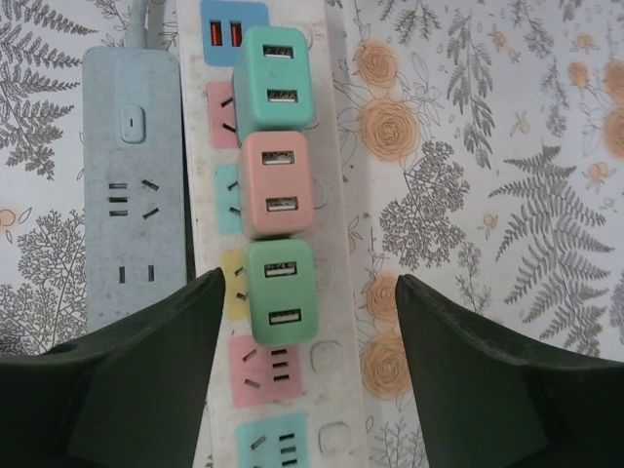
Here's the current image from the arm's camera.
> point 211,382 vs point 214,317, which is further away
Farther: point 211,382
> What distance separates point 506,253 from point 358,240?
That's roughly 10.7 cm.
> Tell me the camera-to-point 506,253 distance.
It's roughly 26.0 cm from the lens.
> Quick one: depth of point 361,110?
I'd say 24.0 cm.
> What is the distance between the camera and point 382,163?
I'd estimate 24.1 cm.
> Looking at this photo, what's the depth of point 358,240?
Roughly 23.5 cm from the viewpoint.
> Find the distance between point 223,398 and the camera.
I'd say 18.2 cm.
